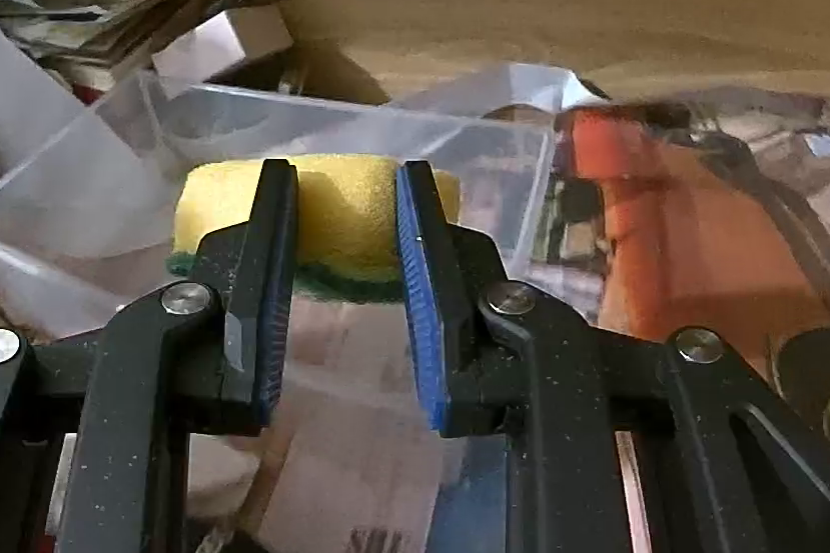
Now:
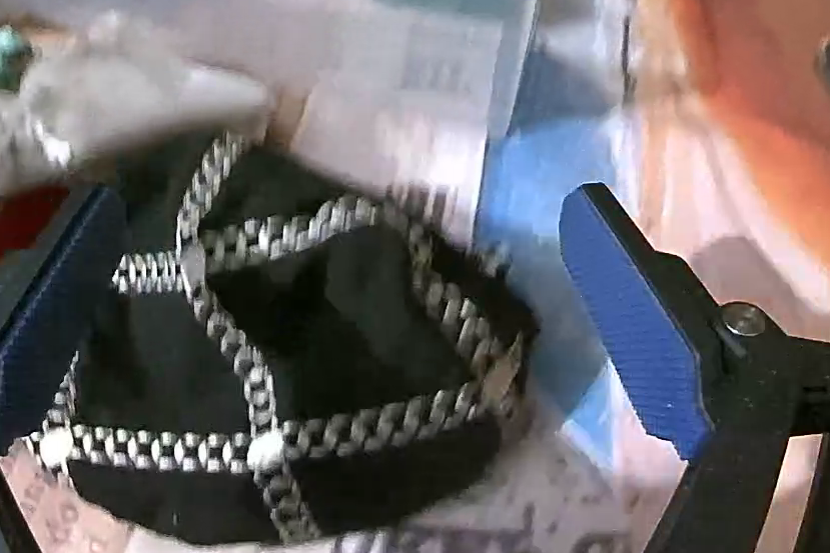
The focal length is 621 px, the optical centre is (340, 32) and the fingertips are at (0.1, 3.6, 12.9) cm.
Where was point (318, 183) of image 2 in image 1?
out of view
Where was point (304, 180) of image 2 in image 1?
out of view
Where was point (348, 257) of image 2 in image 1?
out of view
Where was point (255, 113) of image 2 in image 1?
[240, 479]
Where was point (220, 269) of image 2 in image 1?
out of view
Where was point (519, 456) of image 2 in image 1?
out of view
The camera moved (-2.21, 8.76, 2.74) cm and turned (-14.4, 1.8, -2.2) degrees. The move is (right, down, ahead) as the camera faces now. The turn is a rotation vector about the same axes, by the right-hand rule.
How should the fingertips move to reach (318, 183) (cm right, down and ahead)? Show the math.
In image 1: out of view, so can't triangulate
Depth by eye ≈ 13.4 cm
Right of the camera = (x − centre x) × depth ÷ focal length = (318 − 340) × 13.4 ÷ 621 = -0.5 cm
Down from the camera = (y − centre y) × depth ÷ focal length = (183 − 32) × 13.4 ÷ 621 = 3.3 cm
From the fingertips = (right, down, depth) − fingertips = (-0.5, 3.3, 13.4) − (0.1, 3.6, 12.9) = (-0.6, -0.3, 0.5) cm
Is that point where the fingertips would close? maybe
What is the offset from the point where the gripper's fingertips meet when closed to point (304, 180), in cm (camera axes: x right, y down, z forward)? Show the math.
In image 1: out of view, so can't triangulate
Depth by eye ≈ 13.4 cm
Right of the camera = (x − centre x) × depth ÷ focal length = (304 − 340) × 13.4 ÷ 621 = -0.8 cm
Down from the camera = (y − centre y) × depth ÷ focal length = (180 − 32) × 13.4 ÷ 621 = 3.2 cm
From the fingertips = (right, down, depth) − fingertips = (-0.8, 3.2, 13.4) − (0.1, 3.6, 12.9) = (-0.9, -0.4, 0.5) cm
Is that point where the fingertips would close? maybe
